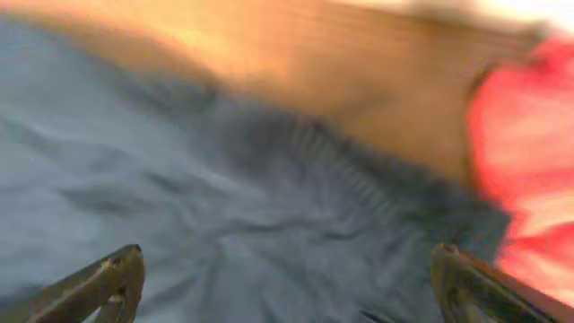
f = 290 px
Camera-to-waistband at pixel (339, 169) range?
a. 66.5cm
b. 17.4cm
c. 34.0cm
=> b.
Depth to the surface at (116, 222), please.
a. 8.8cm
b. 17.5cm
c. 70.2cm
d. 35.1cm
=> b.
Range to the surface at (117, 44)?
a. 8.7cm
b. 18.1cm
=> b.
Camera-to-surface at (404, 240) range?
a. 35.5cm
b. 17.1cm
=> b.
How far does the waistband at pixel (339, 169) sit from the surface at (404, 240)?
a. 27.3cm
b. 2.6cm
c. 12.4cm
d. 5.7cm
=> d.
